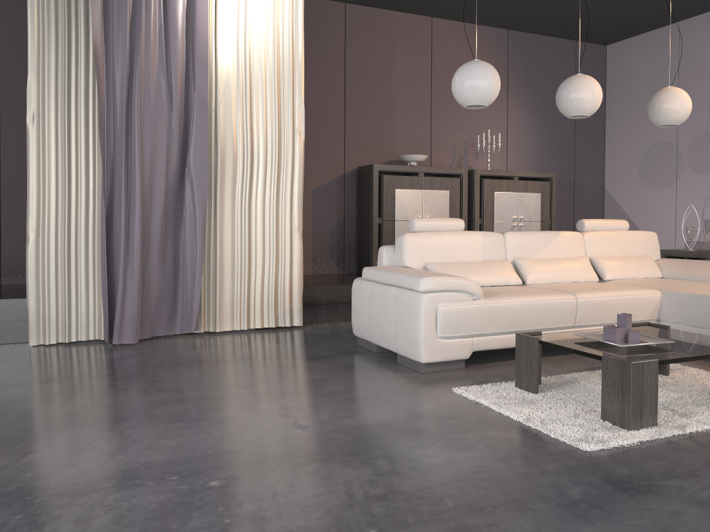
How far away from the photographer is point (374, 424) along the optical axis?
2500 millimetres

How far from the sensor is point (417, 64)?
6.46 m

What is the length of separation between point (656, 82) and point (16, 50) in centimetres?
640

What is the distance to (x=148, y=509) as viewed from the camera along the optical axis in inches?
69.2

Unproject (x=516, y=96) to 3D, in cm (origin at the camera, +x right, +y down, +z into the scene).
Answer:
(183, -158, 699)

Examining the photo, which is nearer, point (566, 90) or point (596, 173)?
point (566, 90)

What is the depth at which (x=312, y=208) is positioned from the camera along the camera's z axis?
19.7 ft

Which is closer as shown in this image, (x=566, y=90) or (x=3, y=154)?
(x=566, y=90)

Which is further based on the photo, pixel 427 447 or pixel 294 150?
pixel 294 150

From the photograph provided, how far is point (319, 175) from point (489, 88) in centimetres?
257

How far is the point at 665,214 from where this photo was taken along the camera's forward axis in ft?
22.2

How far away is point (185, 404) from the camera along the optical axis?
2.77 metres

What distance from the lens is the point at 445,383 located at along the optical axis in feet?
10.3

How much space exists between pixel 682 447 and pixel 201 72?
358cm

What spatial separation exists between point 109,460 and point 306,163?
13.6 feet

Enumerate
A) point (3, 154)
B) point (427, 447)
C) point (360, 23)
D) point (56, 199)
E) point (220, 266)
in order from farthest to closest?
point (360, 23)
point (3, 154)
point (220, 266)
point (56, 199)
point (427, 447)

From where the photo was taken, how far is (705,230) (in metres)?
6.34

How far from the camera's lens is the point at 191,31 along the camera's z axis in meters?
4.29

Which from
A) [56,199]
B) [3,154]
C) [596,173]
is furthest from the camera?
[596,173]

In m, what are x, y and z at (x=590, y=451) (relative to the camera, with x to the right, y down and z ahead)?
(0.85, 0.78, 2.22)

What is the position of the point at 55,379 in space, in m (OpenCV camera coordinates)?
(-1.55, 0.75, 3.17)

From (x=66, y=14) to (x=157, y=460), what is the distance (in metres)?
3.16

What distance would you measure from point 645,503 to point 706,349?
1.17m
